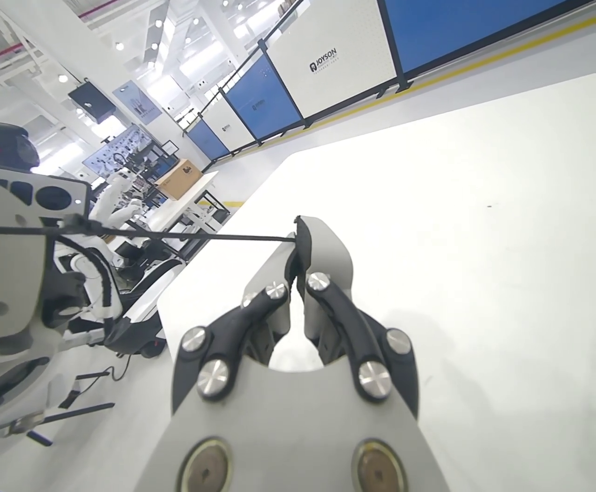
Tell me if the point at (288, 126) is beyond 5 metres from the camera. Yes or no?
no
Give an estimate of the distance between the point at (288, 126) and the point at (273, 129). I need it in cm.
31.5 centimetres
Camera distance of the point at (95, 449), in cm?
130.6 centimetres
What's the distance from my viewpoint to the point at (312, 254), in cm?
9.9 centimetres
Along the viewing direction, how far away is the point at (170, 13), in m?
4.072 metres
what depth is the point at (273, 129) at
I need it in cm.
329.6 centimetres
